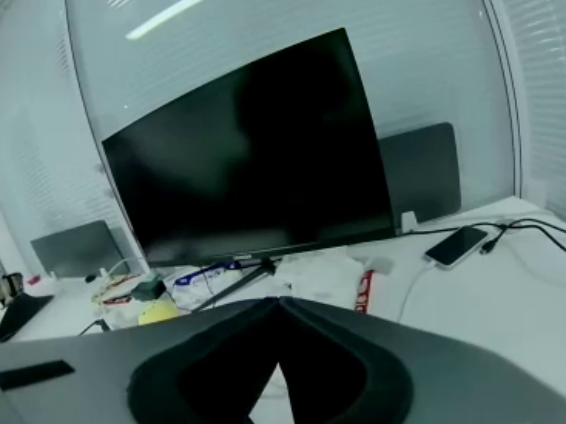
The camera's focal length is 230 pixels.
Question: Can you estimate how wide the dark monitor seen at [261, 164] actually is in inches? Return JSON.
Answer: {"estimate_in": 14.1}

